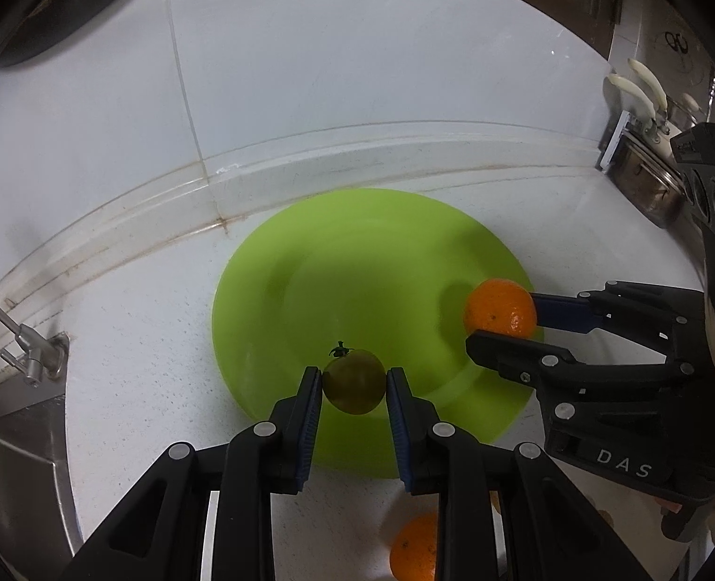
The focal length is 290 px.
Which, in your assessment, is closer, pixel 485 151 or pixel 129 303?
pixel 129 303

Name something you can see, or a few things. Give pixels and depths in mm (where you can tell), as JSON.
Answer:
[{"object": "loose orange", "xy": [413, 552]}, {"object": "lime green plate", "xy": [357, 265], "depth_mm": 209}, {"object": "small green fruit", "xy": [354, 380], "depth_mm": 108}, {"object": "metal pot", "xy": [648, 190]}]

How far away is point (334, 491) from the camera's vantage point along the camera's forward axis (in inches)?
4.88

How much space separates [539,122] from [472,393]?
40.9 centimetres

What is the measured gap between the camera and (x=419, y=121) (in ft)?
0.868

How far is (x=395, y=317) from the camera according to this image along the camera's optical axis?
184 millimetres

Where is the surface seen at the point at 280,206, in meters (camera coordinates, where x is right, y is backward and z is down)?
(-0.073, -0.261, -0.080)

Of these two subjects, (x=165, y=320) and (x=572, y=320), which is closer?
(x=572, y=320)

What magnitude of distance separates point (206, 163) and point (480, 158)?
309mm

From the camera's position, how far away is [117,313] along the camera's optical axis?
0.183m

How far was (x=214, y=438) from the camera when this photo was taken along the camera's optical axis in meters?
0.136

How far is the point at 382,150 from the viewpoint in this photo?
0.860 ft

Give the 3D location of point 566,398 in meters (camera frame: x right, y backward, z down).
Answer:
(0.072, -0.074, 0.036)

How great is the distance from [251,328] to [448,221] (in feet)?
0.564

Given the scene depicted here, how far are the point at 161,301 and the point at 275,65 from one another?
209mm

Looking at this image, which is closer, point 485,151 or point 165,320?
point 165,320

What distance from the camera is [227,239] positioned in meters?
0.234

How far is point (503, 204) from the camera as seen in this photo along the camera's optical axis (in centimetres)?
28.3
